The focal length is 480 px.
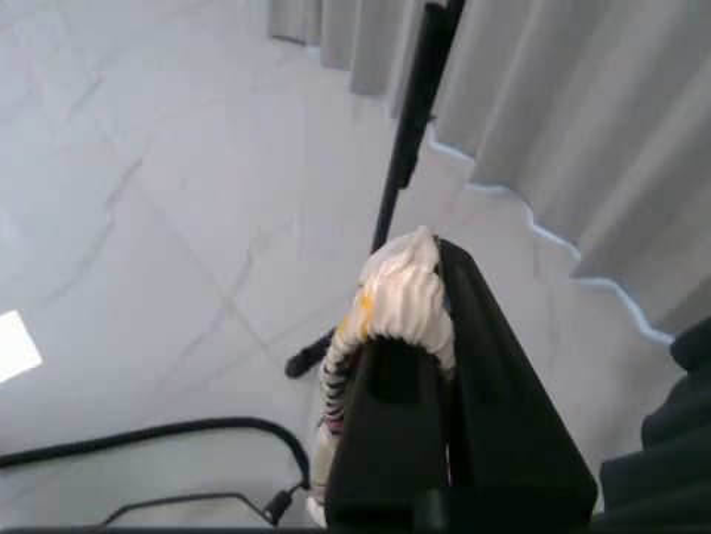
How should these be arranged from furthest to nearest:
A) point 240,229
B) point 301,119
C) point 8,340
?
point 301,119, point 240,229, point 8,340

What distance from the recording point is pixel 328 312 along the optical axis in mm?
1149

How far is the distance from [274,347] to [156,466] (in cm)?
31.9

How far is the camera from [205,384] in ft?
3.323

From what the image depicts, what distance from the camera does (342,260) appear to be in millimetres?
1242

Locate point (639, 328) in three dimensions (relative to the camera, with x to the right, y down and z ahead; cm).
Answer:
(75.6, 16.3, 122.5)

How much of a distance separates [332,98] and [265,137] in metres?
0.295

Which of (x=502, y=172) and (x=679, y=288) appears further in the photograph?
(x=502, y=172)

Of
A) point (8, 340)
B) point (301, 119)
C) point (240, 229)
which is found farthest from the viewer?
point (301, 119)

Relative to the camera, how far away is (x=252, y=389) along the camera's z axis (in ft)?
3.345

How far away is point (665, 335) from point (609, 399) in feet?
0.899

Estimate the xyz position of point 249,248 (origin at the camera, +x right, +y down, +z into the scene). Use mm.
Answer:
(-264, -47, 1229)

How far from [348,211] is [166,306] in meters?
0.527

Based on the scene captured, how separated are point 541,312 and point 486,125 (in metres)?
0.573

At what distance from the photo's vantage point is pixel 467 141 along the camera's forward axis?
4.852 feet

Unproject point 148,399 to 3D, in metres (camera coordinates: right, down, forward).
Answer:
(-0.411, 0.264, 0.984)

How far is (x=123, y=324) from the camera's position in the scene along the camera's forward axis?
1.071m

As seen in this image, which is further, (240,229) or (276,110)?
(276,110)

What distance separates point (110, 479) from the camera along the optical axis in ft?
2.926

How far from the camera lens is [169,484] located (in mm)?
900

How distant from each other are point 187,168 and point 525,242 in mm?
973

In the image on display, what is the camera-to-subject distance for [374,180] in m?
1.423

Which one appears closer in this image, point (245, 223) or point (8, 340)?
point (8, 340)
